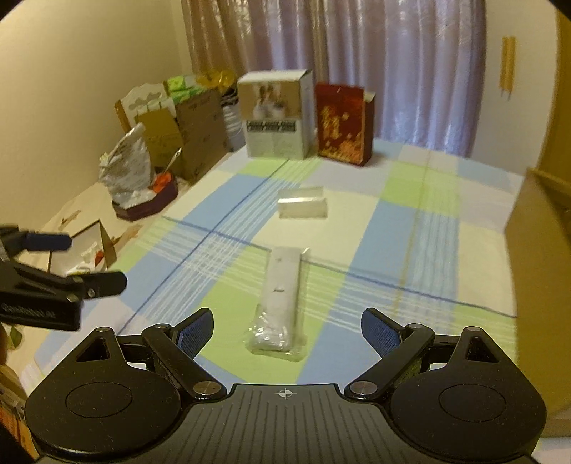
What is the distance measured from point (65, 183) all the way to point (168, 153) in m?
0.730

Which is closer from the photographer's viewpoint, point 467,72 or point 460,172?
point 460,172

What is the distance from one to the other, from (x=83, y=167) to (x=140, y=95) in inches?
21.22

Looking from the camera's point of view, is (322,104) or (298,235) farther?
(322,104)

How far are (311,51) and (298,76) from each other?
3.300 feet

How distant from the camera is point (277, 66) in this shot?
50.79 inches

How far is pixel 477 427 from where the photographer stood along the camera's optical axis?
0.116ft

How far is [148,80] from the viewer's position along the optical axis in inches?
53.52

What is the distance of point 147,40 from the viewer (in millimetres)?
1187

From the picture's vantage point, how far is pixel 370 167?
1.674ft

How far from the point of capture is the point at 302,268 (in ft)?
1.105

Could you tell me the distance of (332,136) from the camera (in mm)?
500

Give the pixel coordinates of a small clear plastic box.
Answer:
(302, 204)

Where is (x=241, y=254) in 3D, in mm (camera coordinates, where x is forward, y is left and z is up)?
(365, 61, -10)

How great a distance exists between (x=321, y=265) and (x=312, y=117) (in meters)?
0.345

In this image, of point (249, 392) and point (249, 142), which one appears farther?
point (249, 142)

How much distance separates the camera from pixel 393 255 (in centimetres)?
33.7

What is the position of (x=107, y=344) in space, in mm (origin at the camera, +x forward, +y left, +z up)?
(67, 56, -31)

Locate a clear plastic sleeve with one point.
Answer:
[280,303]
